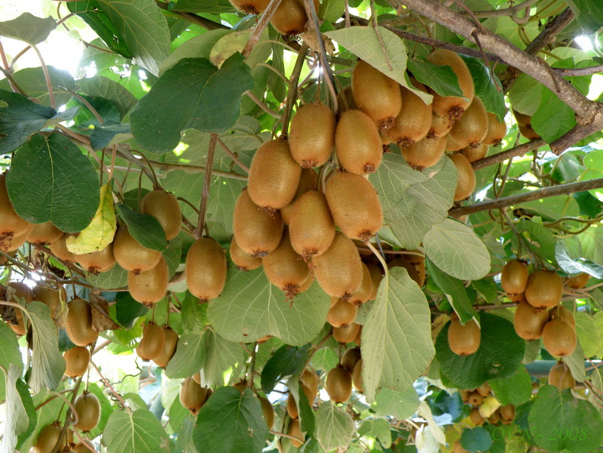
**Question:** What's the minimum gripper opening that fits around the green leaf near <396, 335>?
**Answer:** 6.9 cm.

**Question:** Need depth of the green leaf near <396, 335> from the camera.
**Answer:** 79.3 cm.

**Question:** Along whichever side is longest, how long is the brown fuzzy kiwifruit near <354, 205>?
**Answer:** 5.8 cm.

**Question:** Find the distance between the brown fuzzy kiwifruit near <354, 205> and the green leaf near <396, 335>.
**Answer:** 21.2 cm.

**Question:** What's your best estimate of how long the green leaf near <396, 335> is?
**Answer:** 13.3 cm.

